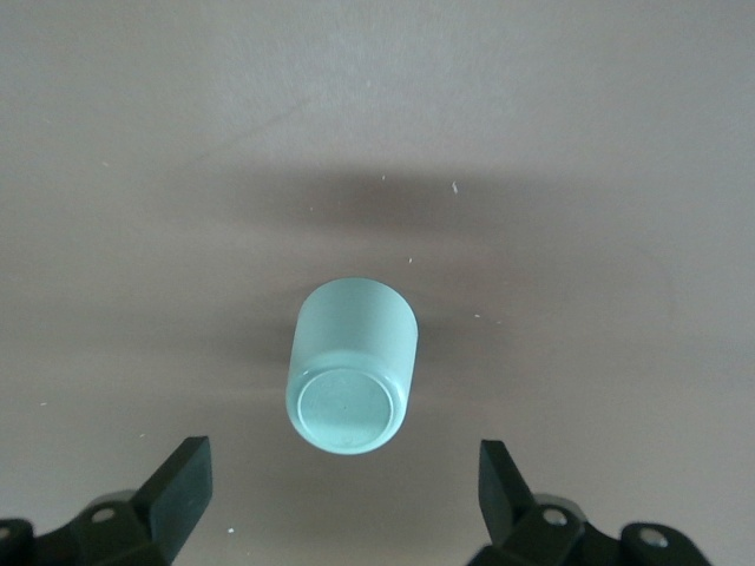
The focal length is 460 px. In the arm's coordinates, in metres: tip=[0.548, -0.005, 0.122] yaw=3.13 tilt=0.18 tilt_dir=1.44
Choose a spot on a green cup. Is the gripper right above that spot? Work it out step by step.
Green cup: at (352, 367)
Going straight down, the gripper lands at: (357, 388)
Gap right in the image: about -0.002 m
Gap up in the image: about 0.011 m
Image right, in the arm's axes = (cos(yaw), sin(yaw)) = (cos(3.13), sin(3.13)) = (-1.000, 0.012)
Image up, in the arm's axes = (-sin(yaw), cos(yaw)) = (-0.012, -1.000)
Move = gap right * image right + gap up * image up = -0.002 * (-1.000, 0.012) + 0.011 * (-0.012, -1.000) = (0.002, -0.011) m
Target = tip + move = (0.548, -0.005) + (0.002, -0.011) = (0.550, -0.016) m
Distance to move = sqrt(0.002^2 + (-0.011)^2) = 0.011 m
Lined up (within 0.02 m)? 0.011 < 0.02, so yes
